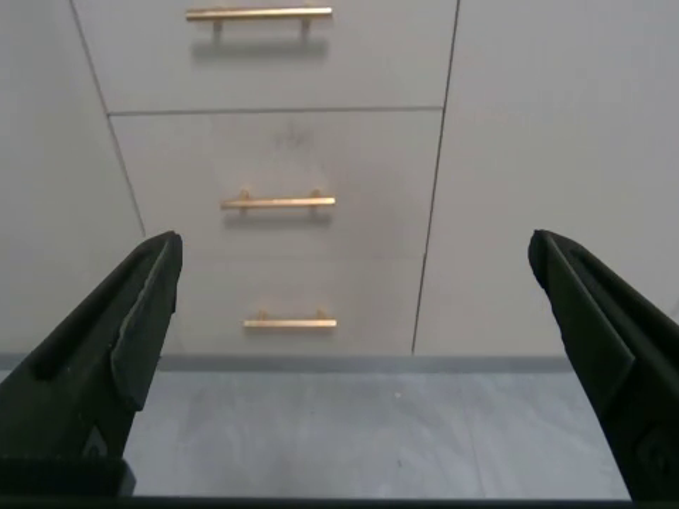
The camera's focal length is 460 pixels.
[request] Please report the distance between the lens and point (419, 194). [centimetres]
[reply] The camera is 64.3 cm from point (419, 194).
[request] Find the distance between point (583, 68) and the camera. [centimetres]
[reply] Close to 54.1 cm.
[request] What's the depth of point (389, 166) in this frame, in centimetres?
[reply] 61.4 cm.
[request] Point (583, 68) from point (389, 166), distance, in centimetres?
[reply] Around 25.0 cm, point to point.
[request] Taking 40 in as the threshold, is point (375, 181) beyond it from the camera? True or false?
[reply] false
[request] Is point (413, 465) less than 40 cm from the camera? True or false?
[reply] false
